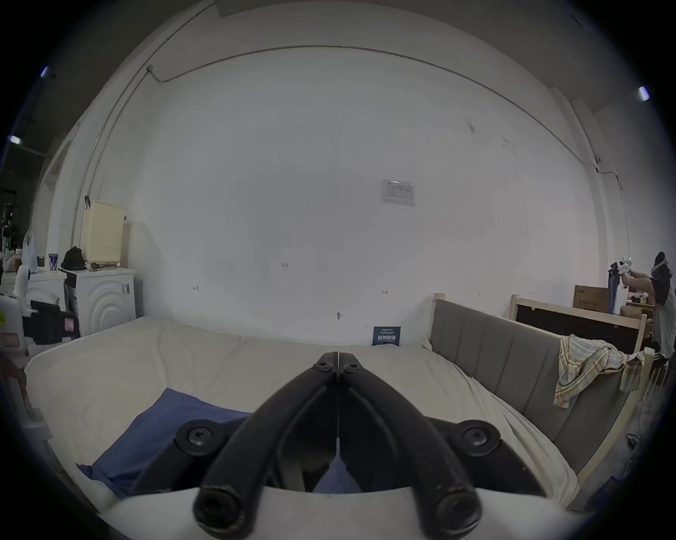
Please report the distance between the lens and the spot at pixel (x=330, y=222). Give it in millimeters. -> Around 1175 millimeters.
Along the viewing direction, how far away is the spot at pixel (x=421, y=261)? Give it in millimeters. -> Around 1203 millimeters.
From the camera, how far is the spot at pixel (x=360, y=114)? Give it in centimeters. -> Around 116.0 centimeters.
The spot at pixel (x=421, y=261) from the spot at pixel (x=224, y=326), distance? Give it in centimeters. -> Around 134.8 centimeters.
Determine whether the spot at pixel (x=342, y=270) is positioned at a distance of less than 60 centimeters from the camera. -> Nope.
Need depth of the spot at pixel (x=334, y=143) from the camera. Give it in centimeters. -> Around 116.1 centimeters.
